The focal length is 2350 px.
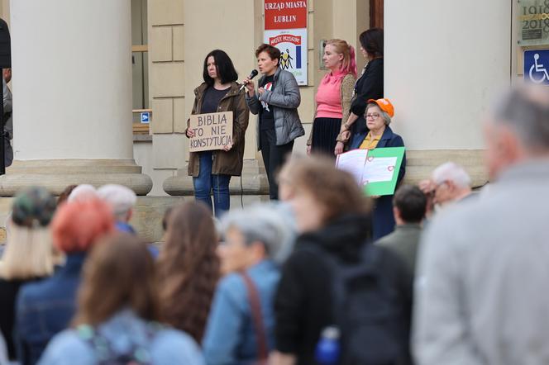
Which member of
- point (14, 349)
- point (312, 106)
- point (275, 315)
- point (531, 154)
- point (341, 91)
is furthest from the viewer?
point (312, 106)

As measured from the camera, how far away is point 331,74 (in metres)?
21.0

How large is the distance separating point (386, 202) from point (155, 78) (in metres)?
10.1

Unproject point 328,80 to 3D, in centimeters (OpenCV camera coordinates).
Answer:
(48, -91, 2102)

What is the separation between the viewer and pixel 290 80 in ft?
68.9

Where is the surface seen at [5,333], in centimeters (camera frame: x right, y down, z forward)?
(-108, 61, 942)

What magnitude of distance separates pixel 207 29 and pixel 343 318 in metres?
19.0

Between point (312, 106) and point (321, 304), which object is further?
point (312, 106)

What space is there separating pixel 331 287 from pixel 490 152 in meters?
1.10

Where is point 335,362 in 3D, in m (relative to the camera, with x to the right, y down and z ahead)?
(0.20, 0.59, 7.72)

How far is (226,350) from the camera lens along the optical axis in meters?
8.35

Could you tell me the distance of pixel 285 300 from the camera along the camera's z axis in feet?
25.9

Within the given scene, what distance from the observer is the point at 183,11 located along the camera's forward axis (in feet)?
89.0

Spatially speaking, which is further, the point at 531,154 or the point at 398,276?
the point at 398,276

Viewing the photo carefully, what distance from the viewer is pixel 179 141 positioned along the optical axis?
27.1 meters

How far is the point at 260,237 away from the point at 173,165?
18.6 m

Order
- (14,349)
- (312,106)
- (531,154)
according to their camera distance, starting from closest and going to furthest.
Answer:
1. (531,154)
2. (14,349)
3. (312,106)

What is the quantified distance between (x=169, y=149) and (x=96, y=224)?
1863cm

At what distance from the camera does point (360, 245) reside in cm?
819

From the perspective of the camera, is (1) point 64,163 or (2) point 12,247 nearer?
(2) point 12,247

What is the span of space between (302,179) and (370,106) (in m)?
10.0

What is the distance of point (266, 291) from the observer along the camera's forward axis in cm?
848

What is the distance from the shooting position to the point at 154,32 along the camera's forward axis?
27.6m
